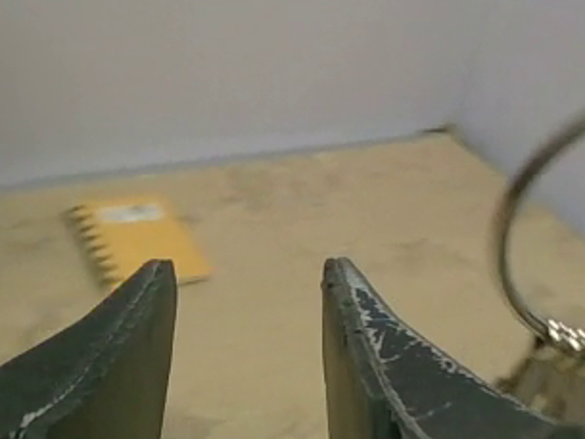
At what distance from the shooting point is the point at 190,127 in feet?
2.394

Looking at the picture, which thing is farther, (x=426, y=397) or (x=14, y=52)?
(x=14, y=52)

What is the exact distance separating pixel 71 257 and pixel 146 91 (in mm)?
182

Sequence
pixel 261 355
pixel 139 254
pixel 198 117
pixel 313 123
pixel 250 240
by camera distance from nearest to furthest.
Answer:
pixel 261 355 → pixel 139 254 → pixel 250 240 → pixel 198 117 → pixel 313 123

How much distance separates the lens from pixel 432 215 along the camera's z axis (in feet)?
2.485

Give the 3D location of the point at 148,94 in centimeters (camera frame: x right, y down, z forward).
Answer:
(-13.3, -11.5, 68.0)

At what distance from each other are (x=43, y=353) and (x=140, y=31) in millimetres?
577

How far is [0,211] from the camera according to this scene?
59.4cm

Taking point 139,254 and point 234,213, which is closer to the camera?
point 139,254

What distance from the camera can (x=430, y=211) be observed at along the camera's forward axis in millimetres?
760

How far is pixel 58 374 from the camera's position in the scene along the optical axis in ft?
0.292

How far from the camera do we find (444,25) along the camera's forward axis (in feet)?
2.764

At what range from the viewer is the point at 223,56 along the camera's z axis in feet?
2.296

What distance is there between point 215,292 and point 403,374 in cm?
50.2

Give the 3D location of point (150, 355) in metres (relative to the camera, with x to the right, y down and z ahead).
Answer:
(-0.022, 0.021, 0.117)

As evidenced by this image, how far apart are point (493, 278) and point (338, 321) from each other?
607mm

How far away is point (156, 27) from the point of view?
64.2 centimetres

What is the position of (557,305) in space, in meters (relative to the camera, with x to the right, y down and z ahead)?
(0.239, 0.077, 0.684)

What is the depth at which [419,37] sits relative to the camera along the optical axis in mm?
831

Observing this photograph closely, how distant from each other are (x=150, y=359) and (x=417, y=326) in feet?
1.687

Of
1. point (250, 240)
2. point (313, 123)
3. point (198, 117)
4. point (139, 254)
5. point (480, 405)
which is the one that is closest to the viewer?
point (480, 405)

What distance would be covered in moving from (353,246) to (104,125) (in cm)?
25.1

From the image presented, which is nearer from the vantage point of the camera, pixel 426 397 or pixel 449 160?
pixel 426 397
